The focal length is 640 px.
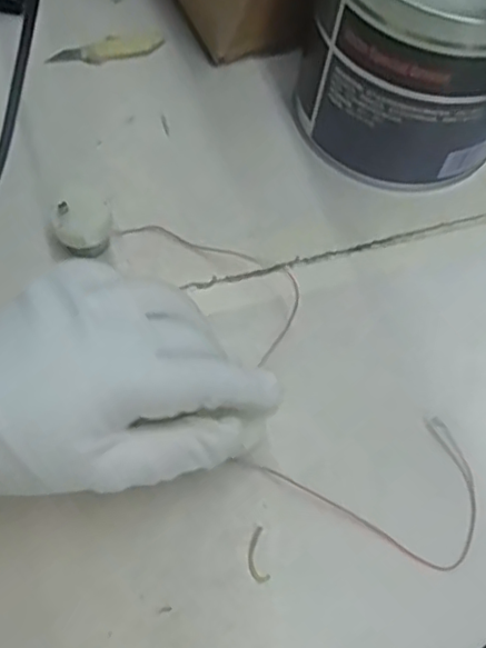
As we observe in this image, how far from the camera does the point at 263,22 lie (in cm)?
44.1

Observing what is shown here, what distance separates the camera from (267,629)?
267 mm

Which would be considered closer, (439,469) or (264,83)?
(439,469)

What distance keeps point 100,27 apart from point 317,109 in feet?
0.539

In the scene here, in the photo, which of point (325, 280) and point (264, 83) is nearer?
point (325, 280)

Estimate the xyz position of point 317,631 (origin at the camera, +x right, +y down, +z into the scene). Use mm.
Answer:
(34, 138, 269)

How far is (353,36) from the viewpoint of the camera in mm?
365

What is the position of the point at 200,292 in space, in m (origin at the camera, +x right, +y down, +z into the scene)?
(-0.023, -0.014, 0.363)

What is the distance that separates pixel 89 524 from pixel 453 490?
178 mm

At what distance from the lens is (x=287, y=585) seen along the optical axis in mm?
279

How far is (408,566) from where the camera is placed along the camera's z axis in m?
0.289

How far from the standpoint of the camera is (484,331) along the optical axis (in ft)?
1.190

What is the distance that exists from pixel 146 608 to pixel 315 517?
3.57 inches

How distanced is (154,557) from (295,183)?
23.9 centimetres

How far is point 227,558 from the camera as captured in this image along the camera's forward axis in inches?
11.13

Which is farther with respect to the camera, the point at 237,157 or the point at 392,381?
the point at 237,157

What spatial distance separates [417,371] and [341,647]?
15.1 cm

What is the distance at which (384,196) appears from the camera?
0.415 metres

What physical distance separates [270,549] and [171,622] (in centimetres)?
5.7

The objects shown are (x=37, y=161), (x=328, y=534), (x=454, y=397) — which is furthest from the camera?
(x=37, y=161)

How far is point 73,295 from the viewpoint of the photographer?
0.269 metres

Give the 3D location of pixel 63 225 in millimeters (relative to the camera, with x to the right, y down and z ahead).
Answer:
(-93, -48, 346)

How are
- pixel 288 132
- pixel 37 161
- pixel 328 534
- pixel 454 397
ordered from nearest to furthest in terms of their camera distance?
pixel 328 534, pixel 454 397, pixel 37 161, pixel 288 132
